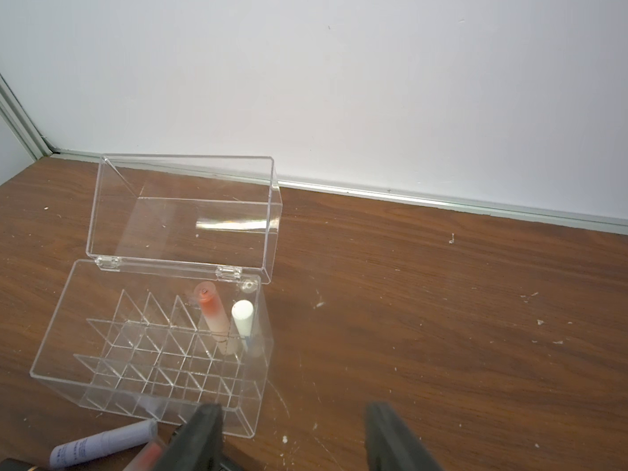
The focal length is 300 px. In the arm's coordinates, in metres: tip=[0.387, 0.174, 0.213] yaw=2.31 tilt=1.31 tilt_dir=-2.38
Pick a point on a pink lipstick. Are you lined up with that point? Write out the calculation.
Pink lipstick: pixel (212, 317)
Going straight down, the gripper lands: below the picture
Gap right in the picture ≈ -0.072 m
Gap up in the picture ≈ 0.127 m
Picture right, in the arm's axes = (cos(yaw), sin(yaw)) = (cos(2.31), sin(2.31)) = (-0.674, 0.739)
Picture up, in the arm's axes = (-sin(yaw), cos(yaw)) = (-0.739, -0.674)
Move = gap right · picture right + gap up · picture up = -0.072 · (-0.674, 0.739) + 0.127 · (-0.739, -0.674) = (-0.045, -0.139) m
New position = tip + move = (0.387, 0.174) + (-0.045, -0.139) = (0.342, 0.035) m
Length of the move = √((-0.045)² + (-0.139)²) = 0.146 m
Lined up (within 0.02 m)? 0.146 ≥ 0.02, so no
